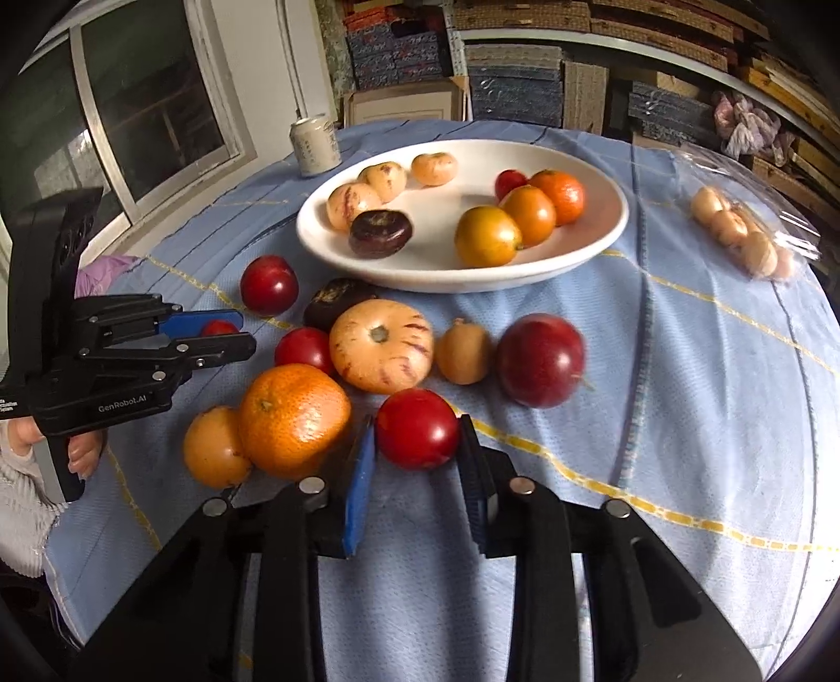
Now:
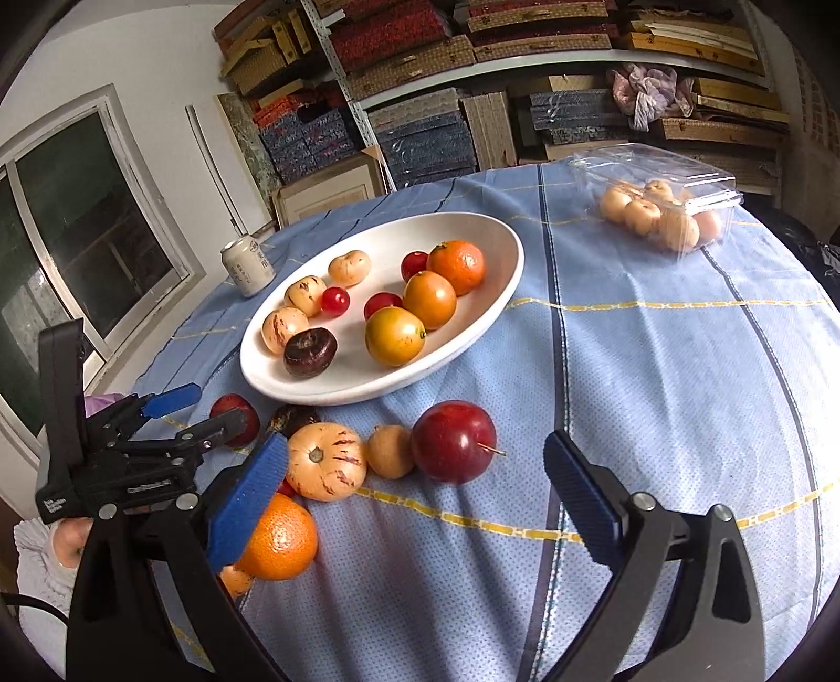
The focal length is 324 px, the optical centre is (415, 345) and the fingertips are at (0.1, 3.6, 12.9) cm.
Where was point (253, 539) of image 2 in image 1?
[278, 419]
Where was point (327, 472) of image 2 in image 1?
[389, 357]
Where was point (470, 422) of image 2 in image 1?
[572, 343]
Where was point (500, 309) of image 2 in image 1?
[599, 249]
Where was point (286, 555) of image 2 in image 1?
[315, 447]
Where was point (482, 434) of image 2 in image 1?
[578, 359]
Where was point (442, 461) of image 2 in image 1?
[539, 374]
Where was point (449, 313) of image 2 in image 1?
[545, 235]
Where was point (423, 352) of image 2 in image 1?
[512, 263]
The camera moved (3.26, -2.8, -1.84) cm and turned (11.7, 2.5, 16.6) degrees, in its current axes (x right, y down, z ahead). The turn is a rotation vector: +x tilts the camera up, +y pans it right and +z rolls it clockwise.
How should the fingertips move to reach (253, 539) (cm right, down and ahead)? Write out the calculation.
In image 1: (278, 419)
Lens distortion: too large to triangulate
Depth ≈ 11.5 cm
Right of the camera ≈ -7.4 cm
Down from the camera ≈ 8.9 cm
From the fingertips = (right, down, depth) - fingertips = (-7.4, 8.9, 11.5) - (0.1, 3.6, 12.9) = (-7.5, 5.3, -1.4) cm
If I closed now, would that point be between the fingertips? no
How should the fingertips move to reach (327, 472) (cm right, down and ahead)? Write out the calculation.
In image 1: (389, 357)
Lens distortion: too large to triangulate
Depth ≈ 14.5 cm
Right of the camera ≈ -4.3 cm
Down from the camera ≈ 6.2 cm
From the fingertips = (right, down, depth) - fingertips = (-4.3, 6.2, 14.5) - (0.1, 3.6, 12.9) = (-4.4, 2.6, 1.6) cm
If I closed now, would that point be between the fingertips? no
